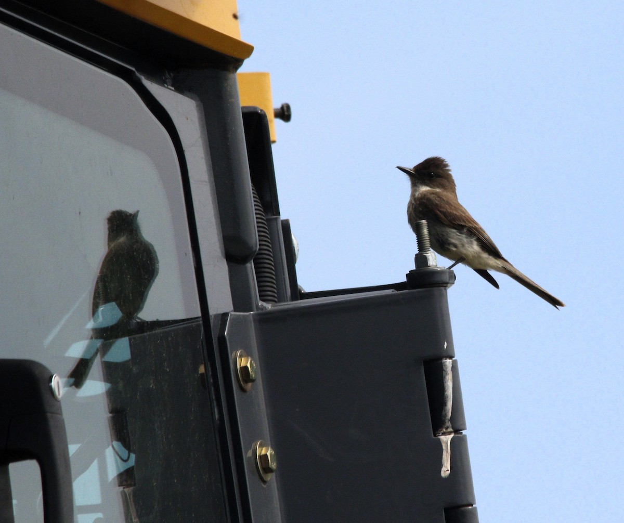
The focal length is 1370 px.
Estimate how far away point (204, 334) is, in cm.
95.0
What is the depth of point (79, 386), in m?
0.857
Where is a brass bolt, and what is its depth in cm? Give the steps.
Location: (245, 369)
Edges: (241, 350), (248, 391)
Apparent size = √((248 - 241)² + (391 - 350)²) = 42 px
Actual size ≈ 2.9 cm
Depth = focal length × actual size / apparent size = 1370 × 2.9 / 42 = 94.6 cm
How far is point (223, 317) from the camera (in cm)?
95.6
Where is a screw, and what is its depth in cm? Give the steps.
Location: (424, 248)
Edges: (420, 220), (426, 267)
Apparent size = √((426 - 420)² + (267 - 220)²) = 47 px
Actual size ≈ 3.7 cm
Depth = focal length × actual size / apparent size = 1370 × 3.7 / 47 = 107.9 cm
